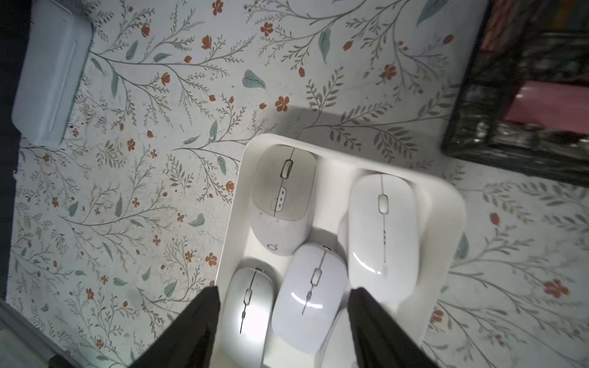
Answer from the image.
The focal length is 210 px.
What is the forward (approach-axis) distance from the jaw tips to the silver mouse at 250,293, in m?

Around 0.092 m forward.

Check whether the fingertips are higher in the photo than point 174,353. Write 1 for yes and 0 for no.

1.

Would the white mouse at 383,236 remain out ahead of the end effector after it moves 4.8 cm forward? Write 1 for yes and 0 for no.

1

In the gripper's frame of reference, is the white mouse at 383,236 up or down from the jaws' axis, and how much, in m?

Move 0.028 m down.

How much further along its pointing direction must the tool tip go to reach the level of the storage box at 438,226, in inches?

About 2.8 in, forward only.

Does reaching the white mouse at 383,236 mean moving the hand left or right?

Right, that's it.

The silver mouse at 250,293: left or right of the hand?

Left!

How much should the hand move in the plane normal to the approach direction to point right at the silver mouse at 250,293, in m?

Shift 0.044 m left and 0.119 m down.

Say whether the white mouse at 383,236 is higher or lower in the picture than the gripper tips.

In the picture, the white mouse at 383,236 appears higher than the gripper tips.

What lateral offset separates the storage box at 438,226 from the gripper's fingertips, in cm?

12.0 cm right or so.

